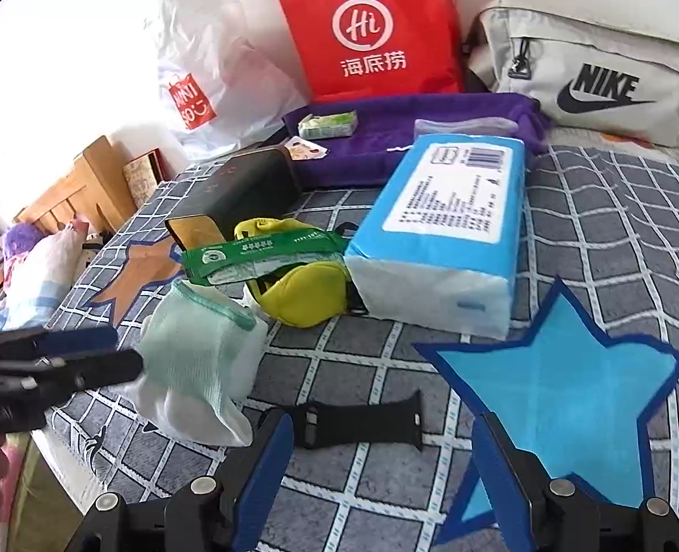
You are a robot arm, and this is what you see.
Is the gap between the camera and the dark box at column 240, row 191 smaller than 10 centimetres? Answer yes or no.

no

depth from camera for the Nike bag at column 591, row 77
Tell me briefly.

Approximately 30 centimetres.

Find the distance between the green tissue pack at column 261, row 254 and the camera. Tell me briefly.

23 centimetres.

Of the red bag at column 375, row 26 and the black watch strap at column 358, row 418, which one is farther from the camera? Answer in a sentence.

I'd go with the red bag.

What's the depth to the Miniso bag at column 200, row 83? Tell me briefly.

Looks like 44 centimetres.

Which object lies further away from the lens, the blue tissue pack at column 444, row 224 or the purple cloth at column 375, row 134? Tell me briefly.

Farther: the purple cloth

Depth to point column 459, row 341, please. Tell me briefly.

19 centimetres or so.

